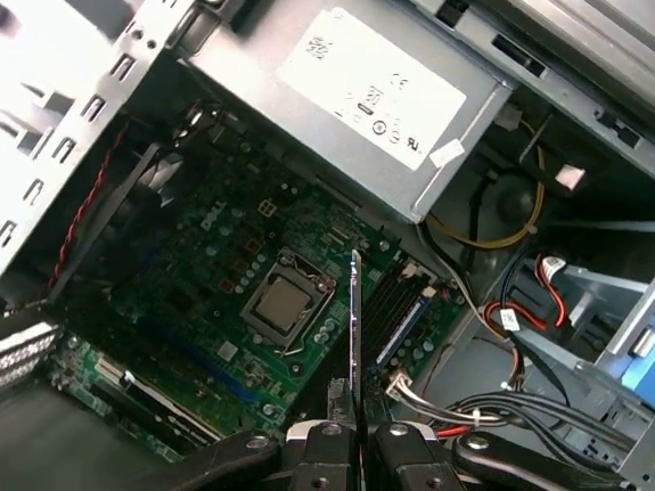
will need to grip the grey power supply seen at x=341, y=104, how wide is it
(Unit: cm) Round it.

About 8 centimeters.

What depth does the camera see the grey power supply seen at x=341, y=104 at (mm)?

About 209 millimeters.

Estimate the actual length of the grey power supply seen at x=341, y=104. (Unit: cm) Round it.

About 12 centimeters.

